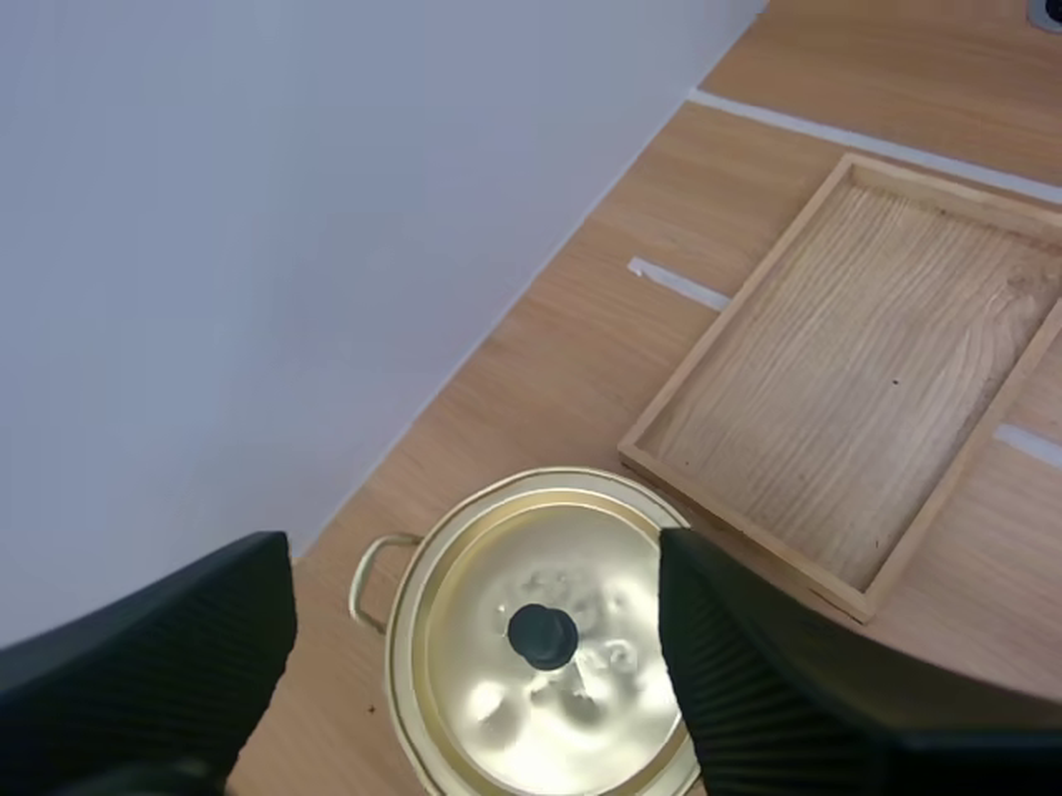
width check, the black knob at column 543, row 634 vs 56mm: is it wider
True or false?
false
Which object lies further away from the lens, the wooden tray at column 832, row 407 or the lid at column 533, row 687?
the wooden tray
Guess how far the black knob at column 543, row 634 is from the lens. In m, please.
0.280m
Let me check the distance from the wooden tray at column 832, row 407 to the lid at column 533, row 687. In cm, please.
23.1cm
